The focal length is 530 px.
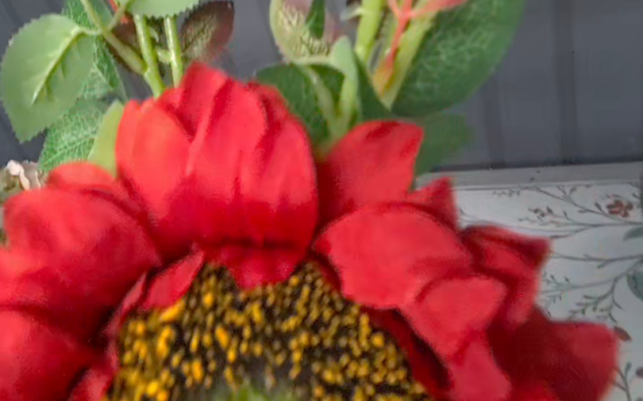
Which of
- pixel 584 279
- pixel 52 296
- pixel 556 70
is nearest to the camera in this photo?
pixel 52 296

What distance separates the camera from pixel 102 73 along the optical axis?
174 mm

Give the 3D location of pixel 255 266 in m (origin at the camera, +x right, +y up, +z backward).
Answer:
(-0.010, -0.008, -0.077)

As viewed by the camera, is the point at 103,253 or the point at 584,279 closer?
the point at 103,253

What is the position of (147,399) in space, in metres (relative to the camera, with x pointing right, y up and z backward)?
(-0.023, -0.023, -0.071)

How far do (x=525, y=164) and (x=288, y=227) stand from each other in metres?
0.480

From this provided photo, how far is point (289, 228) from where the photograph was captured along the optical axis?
0.077 meters

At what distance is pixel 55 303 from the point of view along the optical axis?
0.072 meters

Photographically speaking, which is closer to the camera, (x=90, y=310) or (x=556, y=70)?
(x=90, y=310)

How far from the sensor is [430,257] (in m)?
0.075

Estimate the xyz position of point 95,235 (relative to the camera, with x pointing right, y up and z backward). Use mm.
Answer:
(-32, -5, -74)

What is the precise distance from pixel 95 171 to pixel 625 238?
0.422 metres

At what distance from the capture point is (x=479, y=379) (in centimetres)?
7.2

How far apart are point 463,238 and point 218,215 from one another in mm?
34

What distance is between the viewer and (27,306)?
7.1cm

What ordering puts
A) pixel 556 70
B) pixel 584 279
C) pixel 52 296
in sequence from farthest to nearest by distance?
pixel 556 70 > pixel 584 279 > pixel 52 296

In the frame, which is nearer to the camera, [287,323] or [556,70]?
[287,323]

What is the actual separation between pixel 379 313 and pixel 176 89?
0.132 feet

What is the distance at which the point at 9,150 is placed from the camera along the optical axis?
66.2 cm

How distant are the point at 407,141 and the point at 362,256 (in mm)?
18

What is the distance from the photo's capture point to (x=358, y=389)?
75mm

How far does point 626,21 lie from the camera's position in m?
0.412
